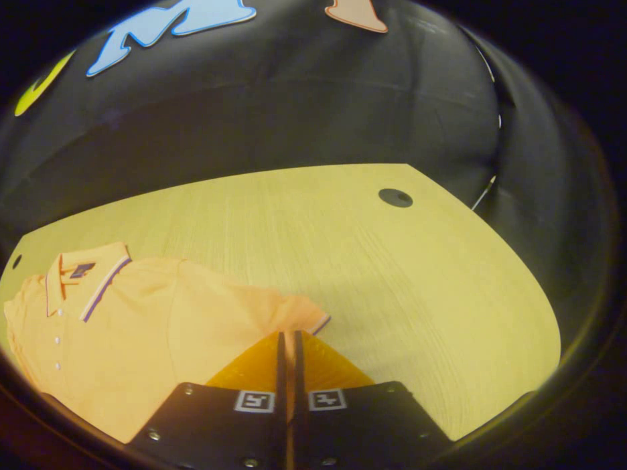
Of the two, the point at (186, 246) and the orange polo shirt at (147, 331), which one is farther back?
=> point at (186, 246)
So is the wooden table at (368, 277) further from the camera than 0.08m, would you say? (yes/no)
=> Yes.
